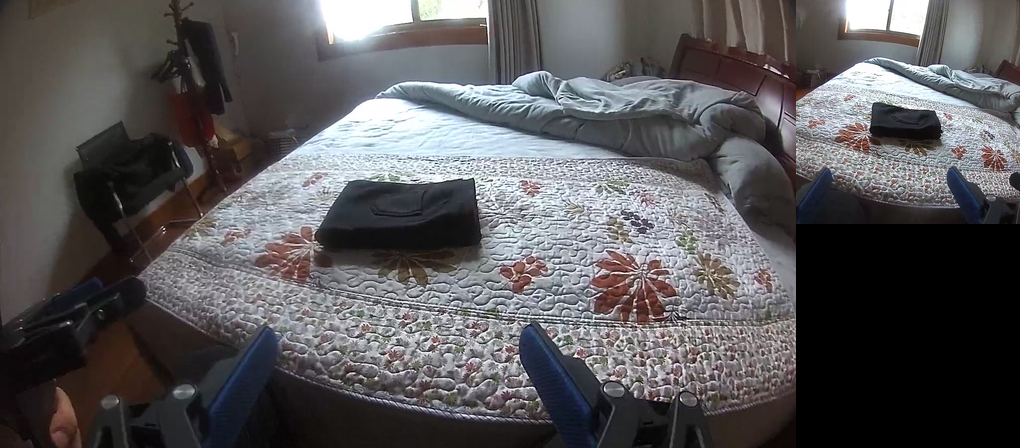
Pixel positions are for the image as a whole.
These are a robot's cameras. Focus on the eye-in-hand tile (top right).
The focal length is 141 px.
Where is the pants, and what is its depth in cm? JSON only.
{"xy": [905, 124], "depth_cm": 55.5}
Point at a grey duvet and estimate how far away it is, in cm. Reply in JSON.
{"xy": [980, 87], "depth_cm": 100.6}
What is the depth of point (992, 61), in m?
1.720
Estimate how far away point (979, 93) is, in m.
1.008
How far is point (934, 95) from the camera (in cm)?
111.6
